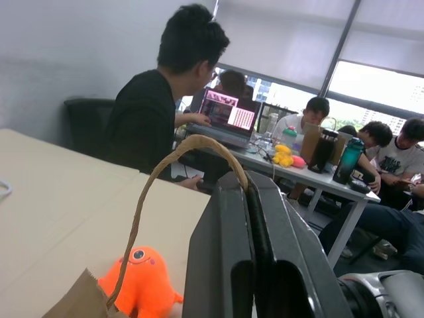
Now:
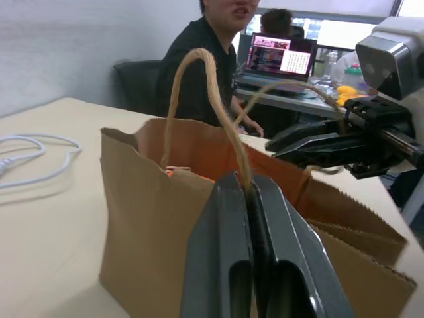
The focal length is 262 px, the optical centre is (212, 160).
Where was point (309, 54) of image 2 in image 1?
[253, 113]
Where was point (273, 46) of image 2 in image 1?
[223, 101]
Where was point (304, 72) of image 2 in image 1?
[248, 128]
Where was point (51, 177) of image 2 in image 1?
out of view
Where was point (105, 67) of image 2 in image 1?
[56, 99]
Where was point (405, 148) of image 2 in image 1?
hidden
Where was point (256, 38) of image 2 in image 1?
[209, 92]
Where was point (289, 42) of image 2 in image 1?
[237, 100]
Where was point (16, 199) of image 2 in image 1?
out of view
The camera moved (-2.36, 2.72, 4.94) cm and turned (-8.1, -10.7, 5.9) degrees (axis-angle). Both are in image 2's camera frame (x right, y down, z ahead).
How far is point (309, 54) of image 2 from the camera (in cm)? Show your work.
Same point in image 1: (253, 113)
Lens distortion: small
Without the rotation = (253, 113) rotated by (8.1, 10.7, -5.9) degrees = (300, 63)
Shift in x = 300 - 309 = -9 px, too small to triangulate
Depth ≈ 110.3 cm
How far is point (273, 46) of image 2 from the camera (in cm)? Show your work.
Same point in image 1: (223, 101)
Lens distortion: small
Without the rotation = (223, 101) rotated by (8.1, 10.7, -5.9) degrees = (266, 55)
Shift in y = 55 - 46 = 9 px, too small to triangulate
Depth ≈ 112.9 cm
